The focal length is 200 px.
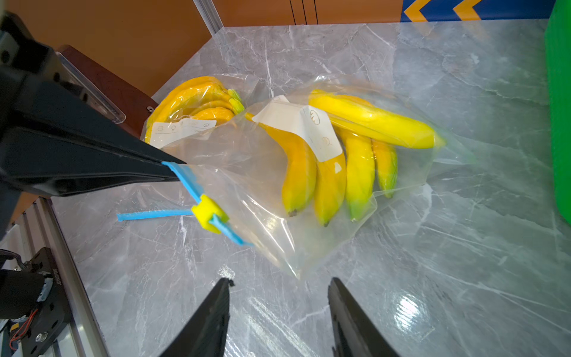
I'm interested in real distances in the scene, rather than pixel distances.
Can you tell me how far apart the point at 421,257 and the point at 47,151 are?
29.6 cm

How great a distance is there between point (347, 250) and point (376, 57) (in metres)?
0.346

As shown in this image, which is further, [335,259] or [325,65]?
[325,65]

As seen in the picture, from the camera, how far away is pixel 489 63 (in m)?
0.297

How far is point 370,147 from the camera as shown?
22.3 centimetres

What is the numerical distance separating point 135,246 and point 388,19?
0.669m

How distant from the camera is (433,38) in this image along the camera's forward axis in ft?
1.176

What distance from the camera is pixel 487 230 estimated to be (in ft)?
0.658

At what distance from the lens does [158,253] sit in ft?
1.036

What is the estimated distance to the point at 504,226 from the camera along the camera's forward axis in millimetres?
198

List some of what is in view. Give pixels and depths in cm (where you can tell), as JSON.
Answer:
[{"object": "yellow slider", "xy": [208, 216]}, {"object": "table", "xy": [432, 278], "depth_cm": 19.6}]

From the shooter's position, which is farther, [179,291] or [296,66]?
[296,66]

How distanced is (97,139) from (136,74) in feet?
2.155

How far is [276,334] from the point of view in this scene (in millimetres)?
214

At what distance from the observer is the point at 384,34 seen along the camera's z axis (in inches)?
16.07

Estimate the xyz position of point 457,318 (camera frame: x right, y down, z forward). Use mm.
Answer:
(158, 119, 177)

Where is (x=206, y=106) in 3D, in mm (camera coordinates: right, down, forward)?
(-150, -131, 413)

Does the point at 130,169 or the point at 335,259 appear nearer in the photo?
the point at 130,169
